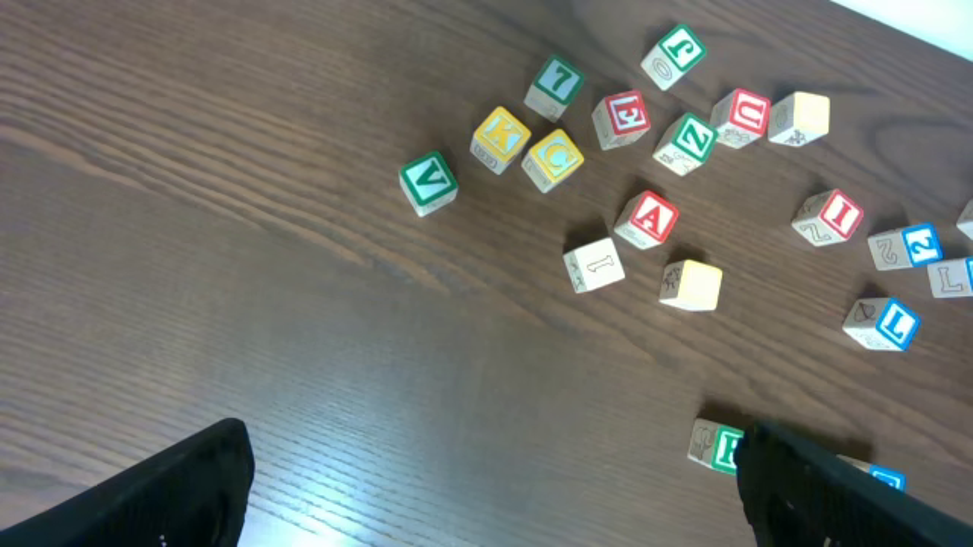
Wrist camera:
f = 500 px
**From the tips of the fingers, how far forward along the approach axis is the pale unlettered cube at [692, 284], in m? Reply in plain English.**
Moving straight along its axis, the tool tip reaches the level of the pale unlettered cube at [692, 284] after 0.240 m.

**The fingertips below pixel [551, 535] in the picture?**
No.

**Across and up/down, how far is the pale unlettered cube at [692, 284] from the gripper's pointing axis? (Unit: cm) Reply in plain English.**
The sideways and vertical offset from the gripper's axis to the pale unlettered cube at [692, 284] is 14.4 cm to the right and 8.8 cm down.

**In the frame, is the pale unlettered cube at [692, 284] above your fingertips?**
Yes.

